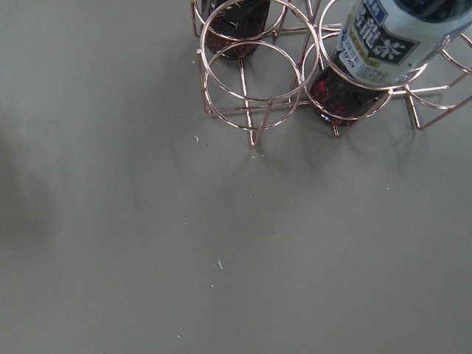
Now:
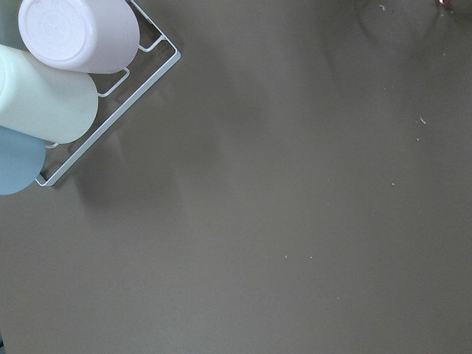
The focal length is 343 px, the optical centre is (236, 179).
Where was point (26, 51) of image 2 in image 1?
out of view
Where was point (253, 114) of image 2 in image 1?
[36, 231]
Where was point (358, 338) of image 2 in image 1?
out of view
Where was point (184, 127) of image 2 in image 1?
out of view
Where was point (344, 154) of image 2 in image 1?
[131, 293]
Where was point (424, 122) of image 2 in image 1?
[221, 267]
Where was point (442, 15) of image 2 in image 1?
[253, 156]
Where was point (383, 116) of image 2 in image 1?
[180, 254]
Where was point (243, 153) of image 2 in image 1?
[14, 277]
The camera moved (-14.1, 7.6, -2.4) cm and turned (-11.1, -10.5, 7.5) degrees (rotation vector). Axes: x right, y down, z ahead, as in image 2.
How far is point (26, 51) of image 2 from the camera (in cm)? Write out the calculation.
In image 1: out of view, so can't triangulate
Estimated depth ~ 27.4 cm
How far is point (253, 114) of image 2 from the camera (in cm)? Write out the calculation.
In image 1: (36, 231)
Lens distortion: small
Corrected for the turn = (36, 231) rotated by (11.1, 10.5, -7.5) degrees = (119, 182)
Disparity in x = 119 - 253 = -134 px
Pixels from centre = 119 - 236 = -117 px
Depth = (focal length * move right - pixels from centre * move ahead) / disparity = (343 * (-14.1) - (-117) * (-2.4)) / (-134) = (-4836.3 - 280.8) / (-134) = -5117.1 / (-134) = 38.2 cm
